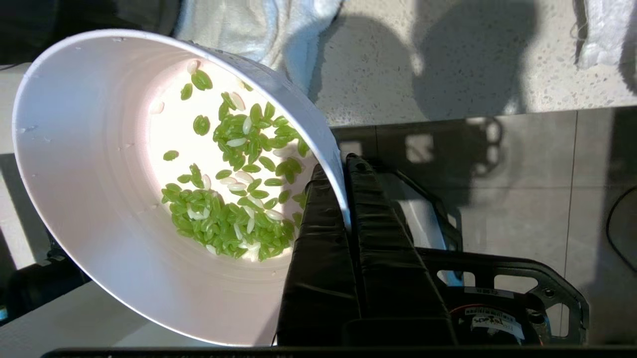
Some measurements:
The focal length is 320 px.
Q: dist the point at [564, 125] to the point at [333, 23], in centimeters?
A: 105.6cm
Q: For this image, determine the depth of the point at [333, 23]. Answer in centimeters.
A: 30.0cm
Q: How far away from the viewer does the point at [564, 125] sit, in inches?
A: 39.8in
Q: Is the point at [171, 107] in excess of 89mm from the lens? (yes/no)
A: Yes
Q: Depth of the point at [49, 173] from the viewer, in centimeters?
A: 13.2cm
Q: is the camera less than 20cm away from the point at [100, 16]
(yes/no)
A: No
